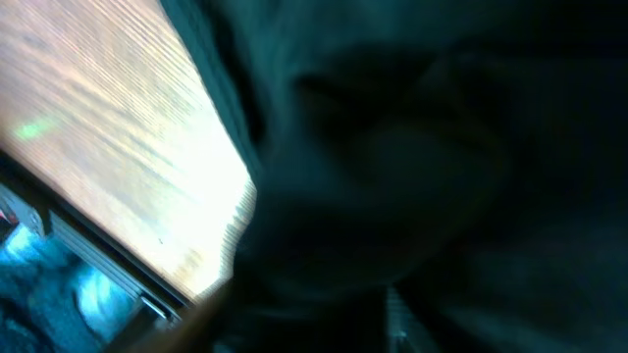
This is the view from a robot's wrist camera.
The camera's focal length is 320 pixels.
You're trying to reach the dark fabric @ <424, 113>. Move left or right?
(A) left
(B) right
B
Along the tool's pointing axis, how far past the tip is the dark fabric @ <424, 113>?
(A) 9 cm
(B) 5 cm
B
